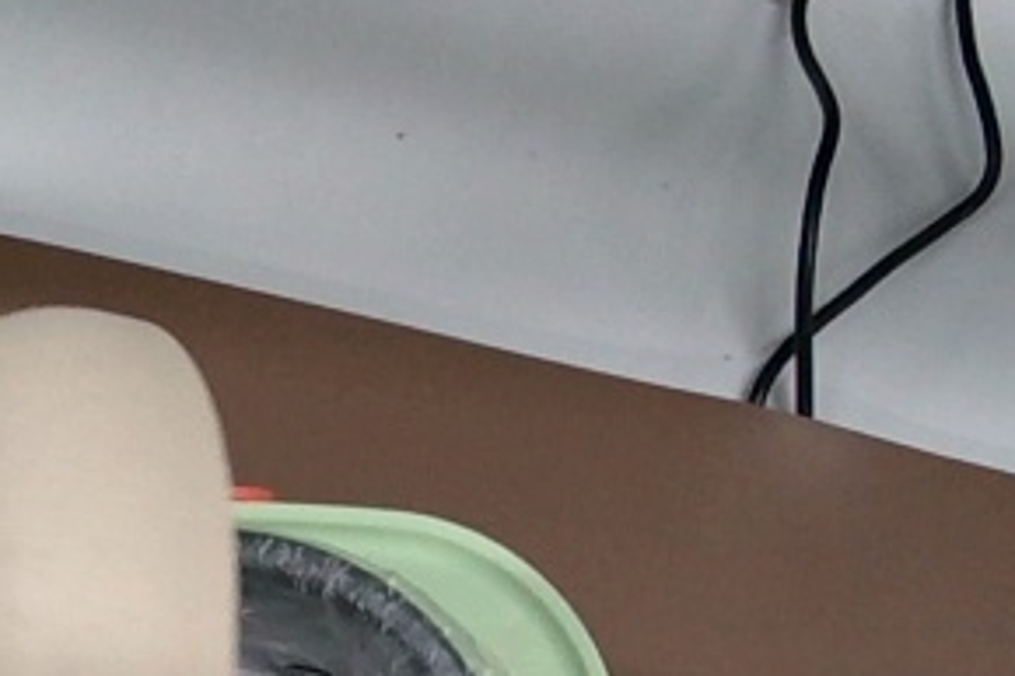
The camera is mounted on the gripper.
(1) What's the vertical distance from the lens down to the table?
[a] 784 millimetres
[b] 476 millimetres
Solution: b
